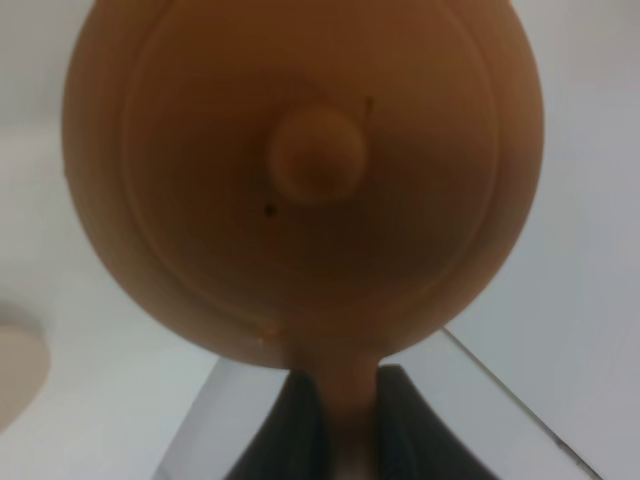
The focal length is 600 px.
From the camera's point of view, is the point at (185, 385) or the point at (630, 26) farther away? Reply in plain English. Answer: The point at (185, 385), it's more distant.
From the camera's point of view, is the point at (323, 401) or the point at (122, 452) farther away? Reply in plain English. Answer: The point at (122, 452), it's more distant.
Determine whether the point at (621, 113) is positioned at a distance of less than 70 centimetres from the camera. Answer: Yes.
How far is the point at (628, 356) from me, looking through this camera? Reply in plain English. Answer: The point at (628, 356) sits about 30.9 centimetres away.
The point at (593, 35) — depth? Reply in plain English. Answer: Depth: 28.8 centimetres.
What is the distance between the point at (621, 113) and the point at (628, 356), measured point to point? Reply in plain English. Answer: About 12.2 centimetres apart.
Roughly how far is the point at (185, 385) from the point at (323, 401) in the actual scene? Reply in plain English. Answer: Just about 37.6 centimetres.
